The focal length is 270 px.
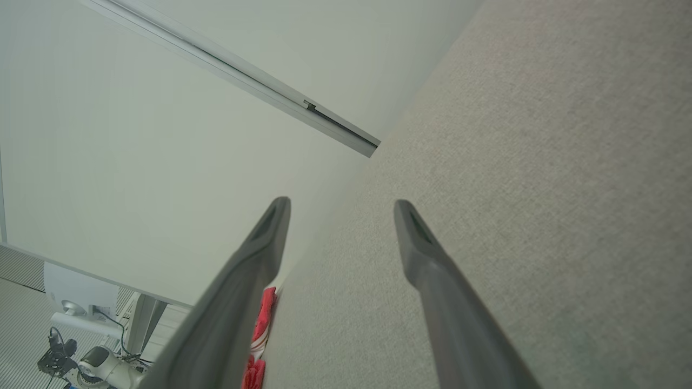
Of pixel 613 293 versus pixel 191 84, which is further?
pixel 191 84

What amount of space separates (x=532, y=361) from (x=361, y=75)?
660 millimetres

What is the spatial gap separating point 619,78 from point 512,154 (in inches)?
2.86

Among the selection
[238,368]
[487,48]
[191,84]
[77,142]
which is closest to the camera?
[238,368]

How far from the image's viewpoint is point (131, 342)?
1293 millimetres

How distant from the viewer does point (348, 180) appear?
0.83 m

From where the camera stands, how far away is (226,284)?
0.222 feet

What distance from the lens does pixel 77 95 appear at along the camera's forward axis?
26.32 inches

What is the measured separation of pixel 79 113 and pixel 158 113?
8.70 inches

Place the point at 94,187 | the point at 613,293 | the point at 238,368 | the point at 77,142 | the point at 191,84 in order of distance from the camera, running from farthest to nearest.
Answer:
the point at 94,187, the point at 77,142, the point at 191,84, the point at 613,293, the point at 238,368

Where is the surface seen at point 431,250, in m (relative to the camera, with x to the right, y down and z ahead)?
(0.026, 0.018, 0.080)

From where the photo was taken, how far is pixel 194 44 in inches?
24.72

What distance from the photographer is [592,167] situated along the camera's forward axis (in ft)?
0.48

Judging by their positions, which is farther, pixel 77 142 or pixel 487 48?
pixel 77 142

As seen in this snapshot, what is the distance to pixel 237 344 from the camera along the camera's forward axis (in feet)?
0.20

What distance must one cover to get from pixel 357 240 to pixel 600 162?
260 mm

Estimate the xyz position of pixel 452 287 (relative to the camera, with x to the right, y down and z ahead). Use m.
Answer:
(0.028, 0.025, 0.069)

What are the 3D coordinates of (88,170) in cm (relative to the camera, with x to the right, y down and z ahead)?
(-78.9, -6.6, 78.5)

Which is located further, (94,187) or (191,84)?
(94,187)

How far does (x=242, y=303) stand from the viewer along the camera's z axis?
0.07 meters

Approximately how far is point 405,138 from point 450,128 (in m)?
0.10

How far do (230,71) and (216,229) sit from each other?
53.3 cm

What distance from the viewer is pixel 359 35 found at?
61.9 centimetres
